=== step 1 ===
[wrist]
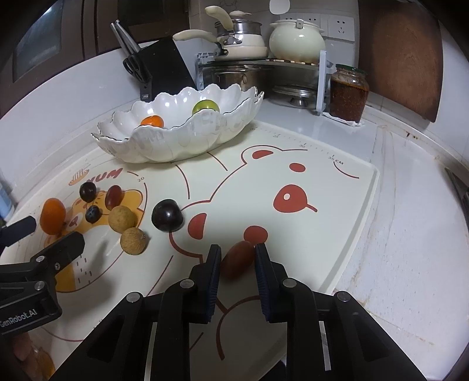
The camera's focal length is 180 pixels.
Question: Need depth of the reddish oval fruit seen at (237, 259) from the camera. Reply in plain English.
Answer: The reddish oval fruit seen at (237, 259) is at a depth of 11.6 cm.

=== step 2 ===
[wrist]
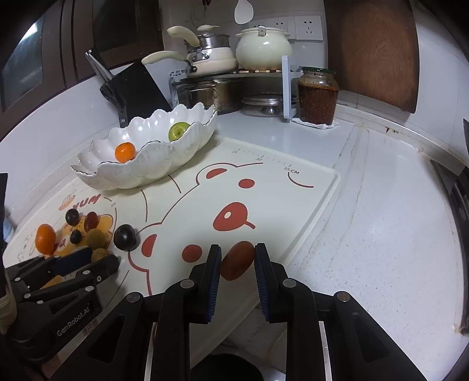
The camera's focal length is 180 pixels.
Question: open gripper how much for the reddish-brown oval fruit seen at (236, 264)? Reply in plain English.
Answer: The real width of the reddish-brown oval fruit seen at (236, 264) is roughly 1.8 cm.

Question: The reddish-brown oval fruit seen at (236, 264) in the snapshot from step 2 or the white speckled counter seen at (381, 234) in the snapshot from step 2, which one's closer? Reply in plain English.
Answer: Comparing the white speckled counter seen at (381, 234) in the snapshot from step 2 and the reddish-brown oval fruit seen at (236, 264) in the snapshot from step 2, the smaller distance from the camera belongs to the reddish-brown oval fruit.

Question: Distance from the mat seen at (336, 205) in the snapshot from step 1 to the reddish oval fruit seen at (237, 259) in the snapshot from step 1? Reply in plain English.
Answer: Going straight from the reddish oval fruit seen at (237, 259) in the snapshot from step 1 to the mat seen at (336, 205) in the snapshot from step 1 covers 11.6 cm.

